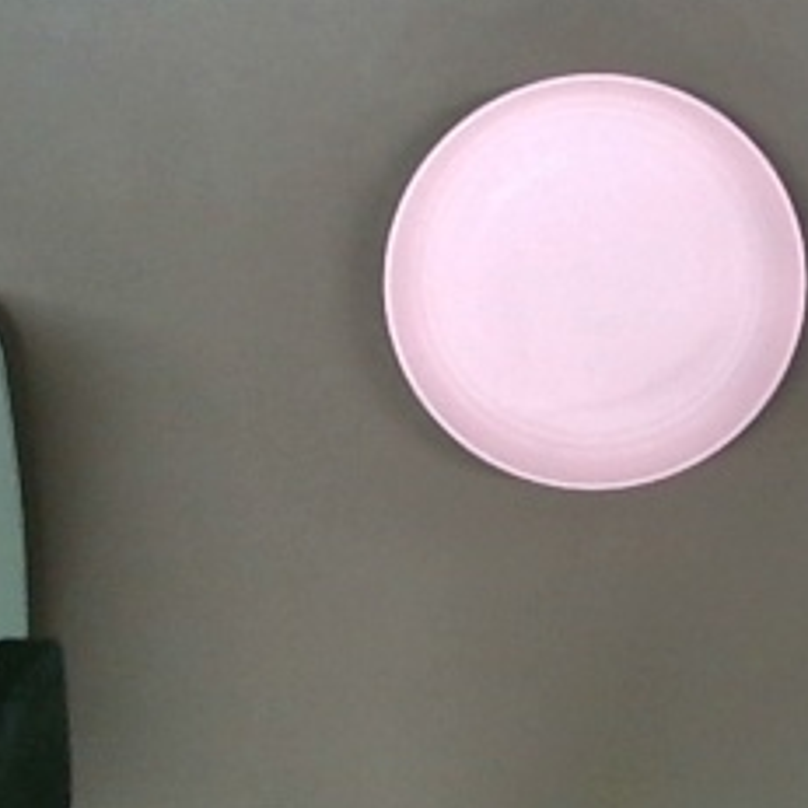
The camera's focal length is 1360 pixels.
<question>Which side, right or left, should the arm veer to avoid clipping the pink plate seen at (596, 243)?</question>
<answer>left</answer>
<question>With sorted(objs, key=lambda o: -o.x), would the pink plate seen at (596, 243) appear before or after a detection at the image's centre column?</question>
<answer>before</answer>
